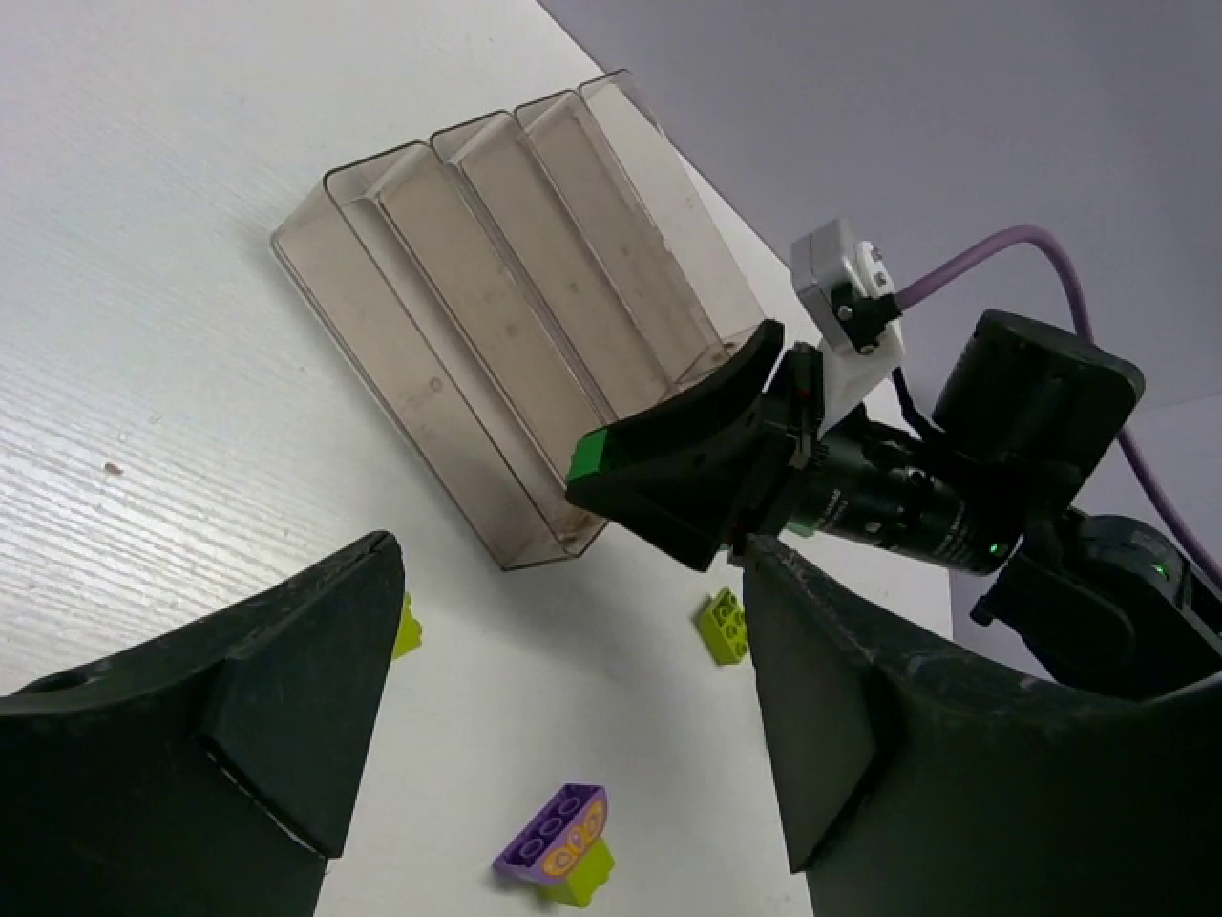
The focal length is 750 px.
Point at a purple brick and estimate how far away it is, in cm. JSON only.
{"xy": [566, 826], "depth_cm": 39.3}
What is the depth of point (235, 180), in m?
0.381
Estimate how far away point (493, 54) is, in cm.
54.8
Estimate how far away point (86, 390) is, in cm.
31.2
